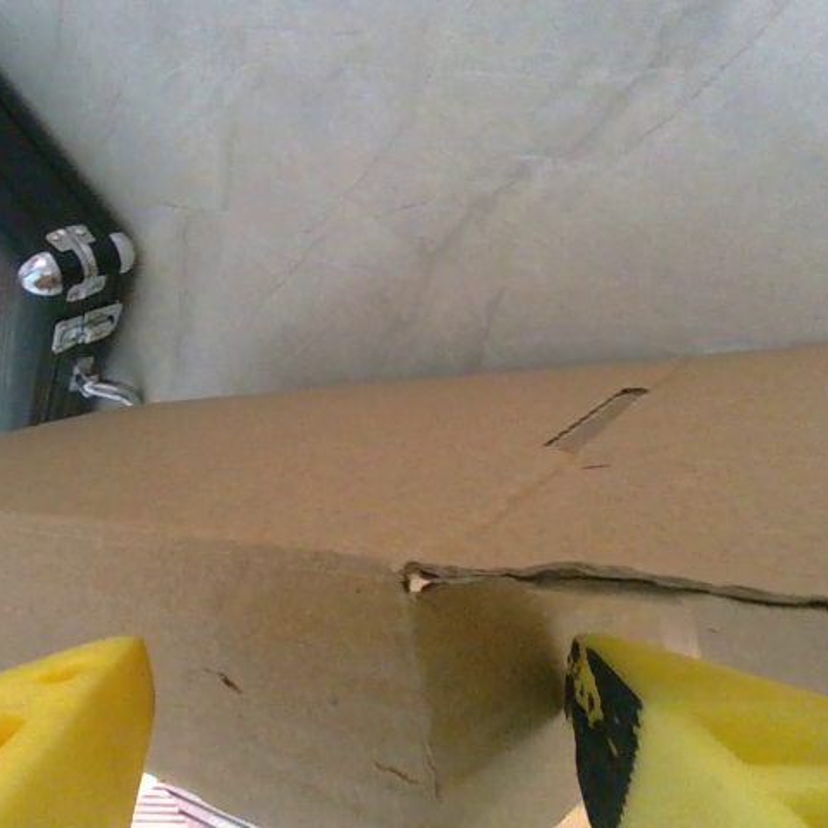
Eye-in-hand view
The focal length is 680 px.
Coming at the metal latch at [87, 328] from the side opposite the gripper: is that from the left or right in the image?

Left

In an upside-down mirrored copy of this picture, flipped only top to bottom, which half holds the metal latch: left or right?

Left

